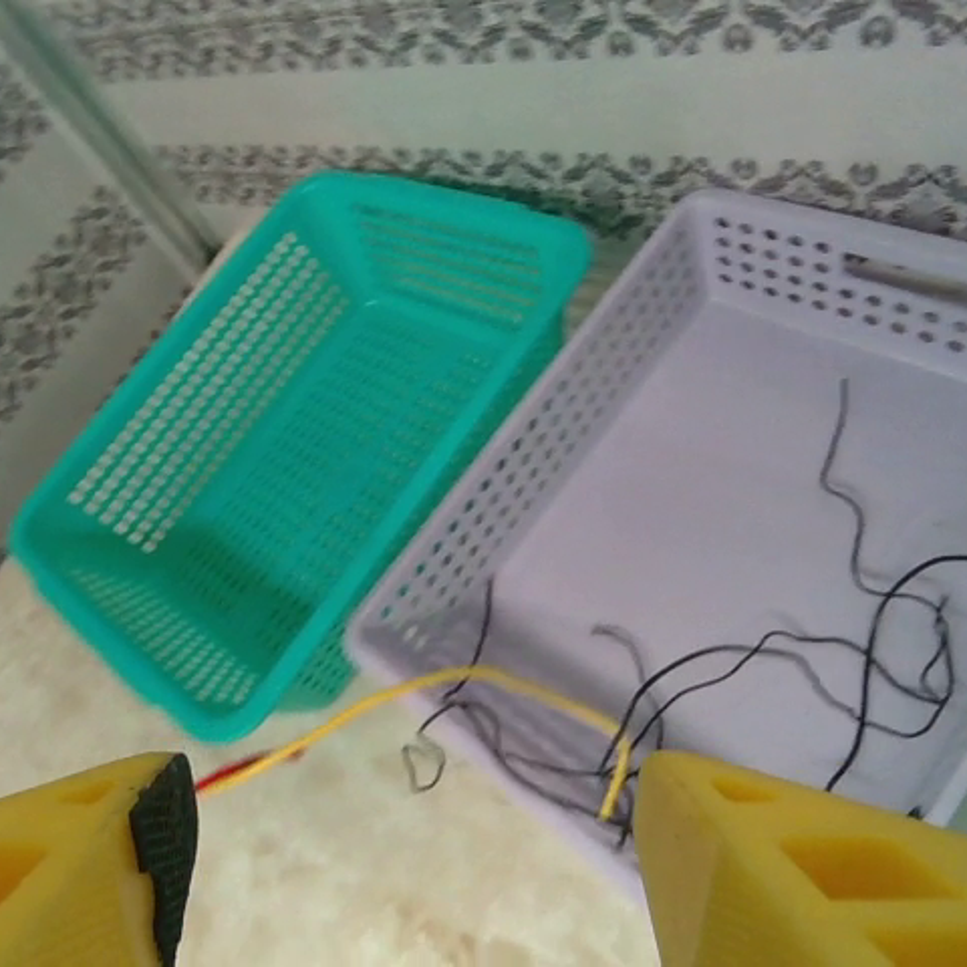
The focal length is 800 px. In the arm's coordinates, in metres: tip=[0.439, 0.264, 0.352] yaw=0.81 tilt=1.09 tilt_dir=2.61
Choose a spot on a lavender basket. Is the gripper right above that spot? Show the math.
Lavender basket: at (573, 462)
Where the gripper would land: (704, 954)
Gap right in the picture ≈ -0.025 m
Gap up in the picture ≈ 0.267 m
Picture right, in the arm's axes = (cos(yaw), sin(yaw)) = (cos(0.81), sin(0.81)) = (0.689, 0.724)
Picture up, in the arm's axes = (-sin(yaw), cos(yaw)) = (-0.724, 0.689)
Move = gap right × picture right + gap up × picture up = -0.025 × (0.689, 0.724) + 0.267 × (-0.724, 0.689) = (-0.211, 0.166) m
Target = tip + move = (0.439, 0.264) + (-0.211, 0.166) = (0.228, 0.430) m
Distance to move = √((-0.211)² + 0.166²) = 0.268 m
Lined up (within 0.02 m)? 0.268 ≥ 0.02, so no
